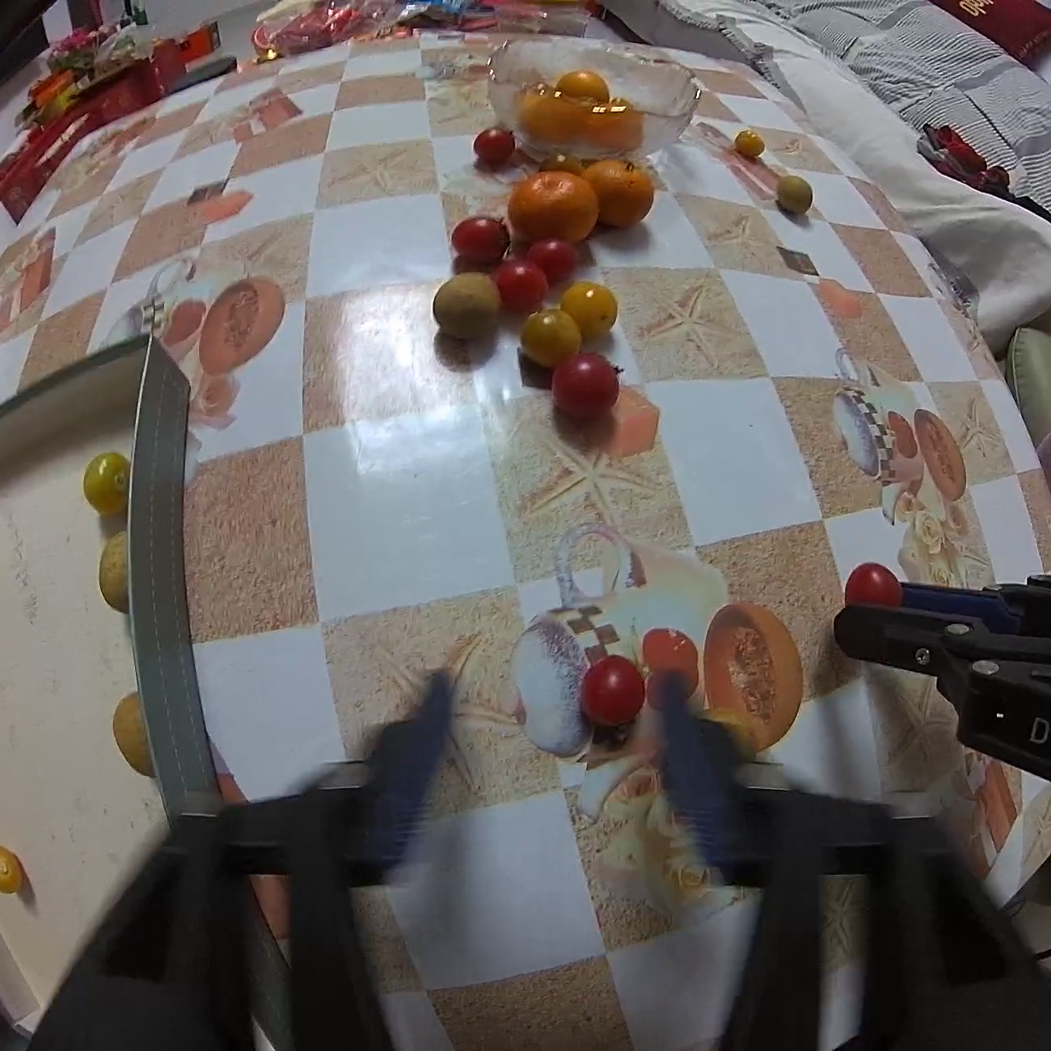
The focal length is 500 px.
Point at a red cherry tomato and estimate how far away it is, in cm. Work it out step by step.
Location: (611, 684)
Opposite edges: (581, 690), (644, 690)
Size in the image = 644 − 581 = 63 px
Physical size ≈ 1.8 cm
Distance from the camera = focal length × physical size / size in the image = 500 × 1.8 / 63 = 14.3 cm
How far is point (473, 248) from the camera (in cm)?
17.4
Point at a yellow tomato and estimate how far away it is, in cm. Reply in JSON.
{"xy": [588, 301], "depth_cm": 16.9}
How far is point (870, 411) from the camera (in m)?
0.204
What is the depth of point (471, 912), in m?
0.127
